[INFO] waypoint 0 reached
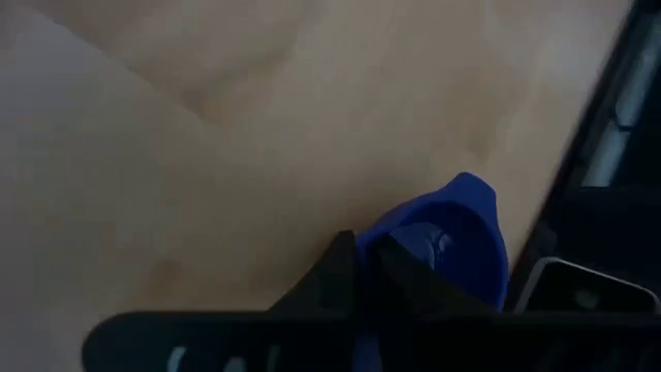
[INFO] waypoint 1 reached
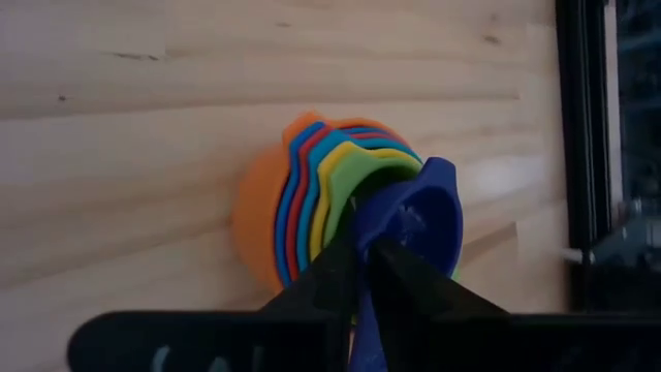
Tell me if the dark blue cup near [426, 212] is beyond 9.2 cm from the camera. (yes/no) yes
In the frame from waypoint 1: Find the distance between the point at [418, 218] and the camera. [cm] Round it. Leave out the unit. 13
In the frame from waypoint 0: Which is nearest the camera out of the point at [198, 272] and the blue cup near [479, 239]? point at [198, 272]
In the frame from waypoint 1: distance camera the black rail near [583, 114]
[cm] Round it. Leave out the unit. 36
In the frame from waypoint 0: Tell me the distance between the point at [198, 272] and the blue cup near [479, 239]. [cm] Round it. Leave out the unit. 9
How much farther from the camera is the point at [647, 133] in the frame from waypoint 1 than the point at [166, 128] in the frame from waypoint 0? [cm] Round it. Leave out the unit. 231
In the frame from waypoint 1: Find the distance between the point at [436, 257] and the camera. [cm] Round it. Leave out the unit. 13
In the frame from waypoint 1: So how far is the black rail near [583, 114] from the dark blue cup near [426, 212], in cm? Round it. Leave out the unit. 35
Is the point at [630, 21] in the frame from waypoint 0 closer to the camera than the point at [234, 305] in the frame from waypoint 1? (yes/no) no
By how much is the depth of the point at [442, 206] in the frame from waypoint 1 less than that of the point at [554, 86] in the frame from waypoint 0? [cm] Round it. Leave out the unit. 3
